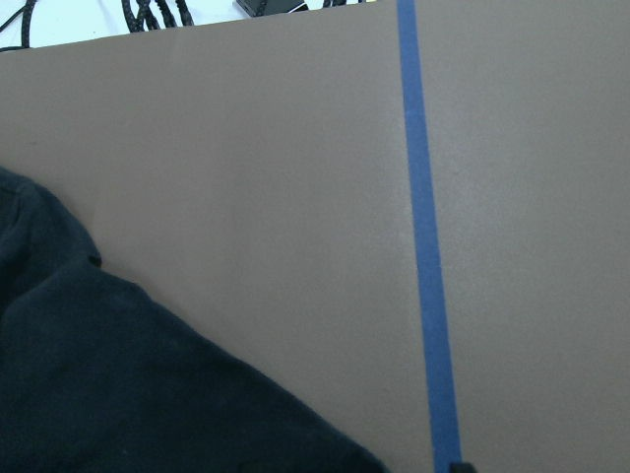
the depth at the surface at (494, 242)? Use a full sentence. In this image, the depth of the surface at (494, 242) is roughly 19.5 centimeters.
Determine the distance from the surface at (67, 121) to the surface at (215, 377). Use a full sentence. The actual distance between the surface at (67, 121) and the surface at (215, 377) is close to 18.2 centimeters.
Which has the lower depth value, the surface at (67, 121) or the surface at (442, 260)? Use a full sentence. Between the surface at (67, 121) and the surface at (442, 260), the one that comes first in depth is the surface at (442, 260).
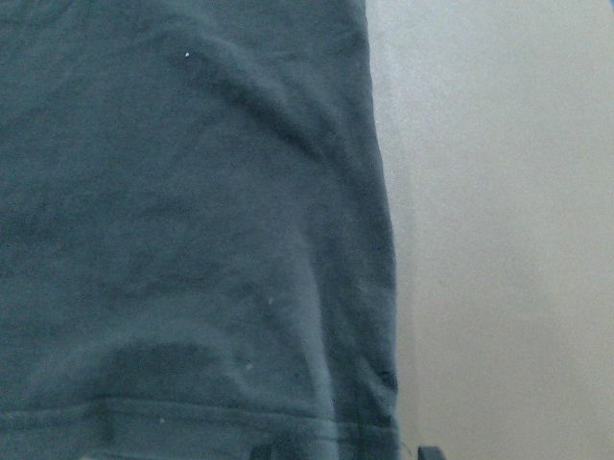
the depth at the surface at (507, 121)? Use a full sentence. In this image, the depth of the surface at (507, 121) is roughly 22.2 centimeters.
Determine the distance from the surface at (525, 364) to the surface at (501, 410). Use a full sentence. The actual distance between the surface at (525, 364) and the surface at (501, 410) is close to 2.1 centimeters.
